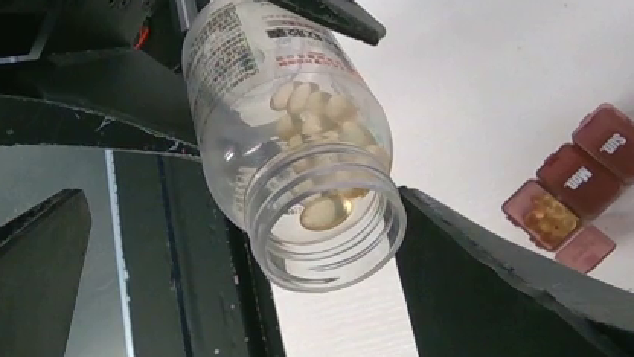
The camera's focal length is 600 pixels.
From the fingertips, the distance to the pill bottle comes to 2.2 centimetres.
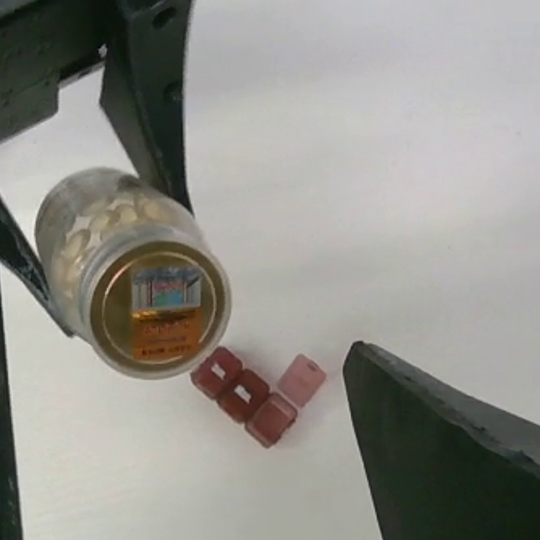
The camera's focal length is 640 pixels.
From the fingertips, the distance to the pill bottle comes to 2.4 centimetres.
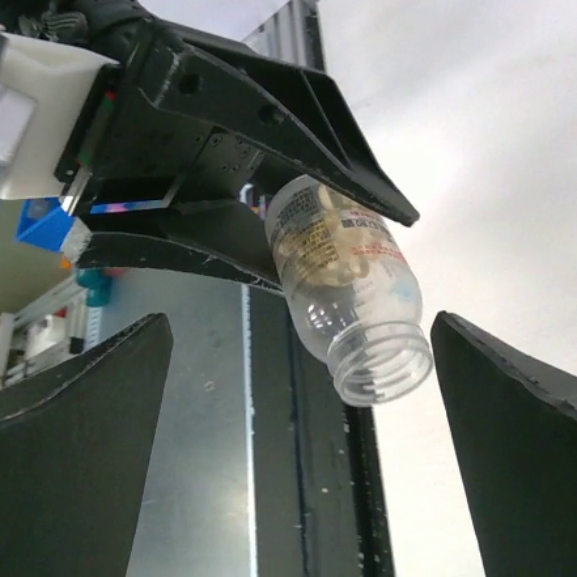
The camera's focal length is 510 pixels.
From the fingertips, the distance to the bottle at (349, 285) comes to 3.5 centimetres.
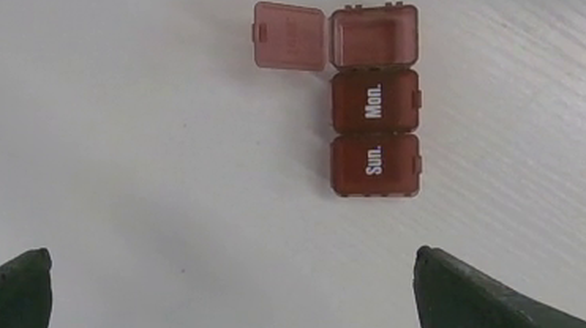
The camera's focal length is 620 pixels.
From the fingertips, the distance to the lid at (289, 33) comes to 14.8 centimetres.
